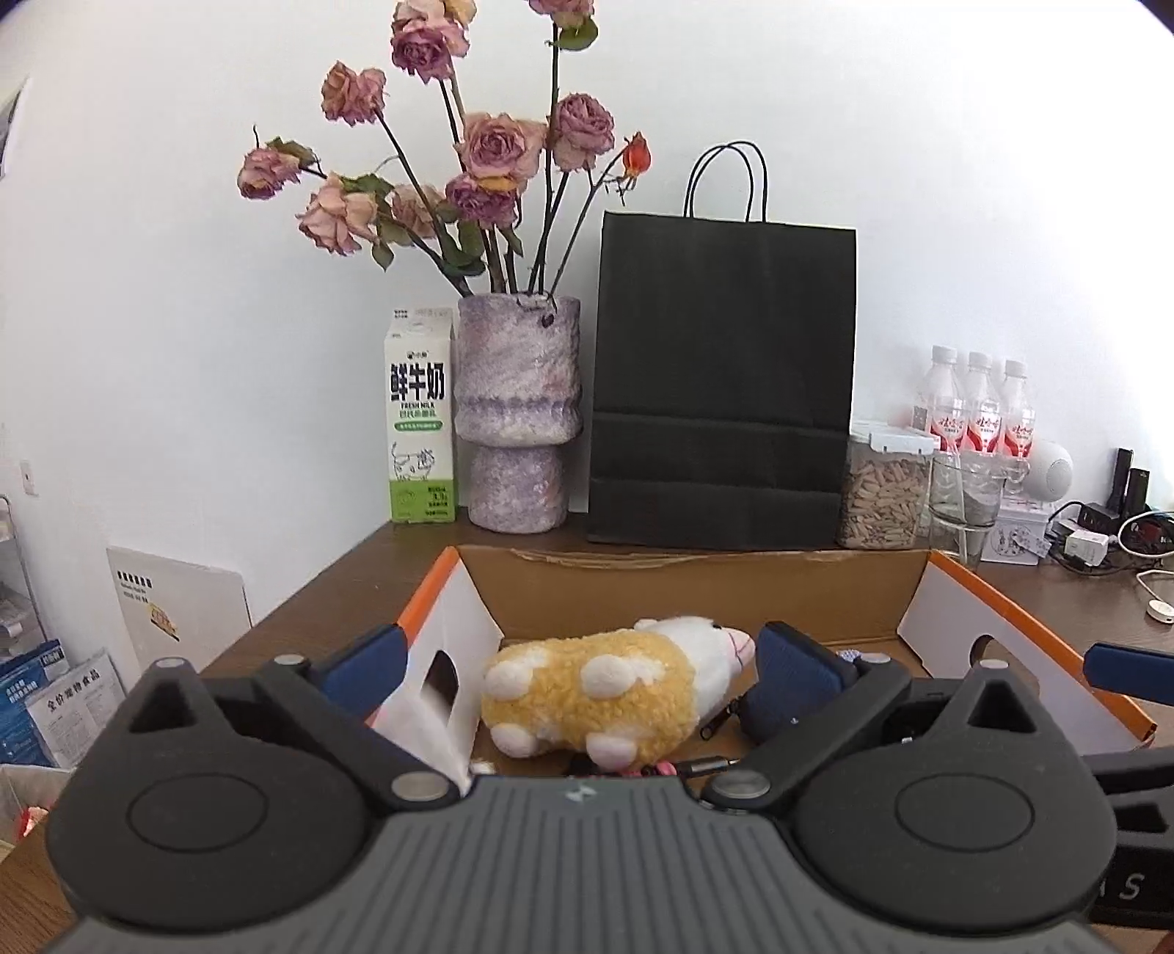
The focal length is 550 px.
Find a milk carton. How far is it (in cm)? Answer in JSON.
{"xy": [417, 349], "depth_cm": 53.7}
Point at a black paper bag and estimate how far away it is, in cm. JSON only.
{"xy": [727, 326], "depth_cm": 48.6}
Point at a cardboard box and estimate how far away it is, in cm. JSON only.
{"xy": [919, 607], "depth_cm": 32.4}
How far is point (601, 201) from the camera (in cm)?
55.6
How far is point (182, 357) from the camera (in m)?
0.677
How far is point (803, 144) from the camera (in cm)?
51.3
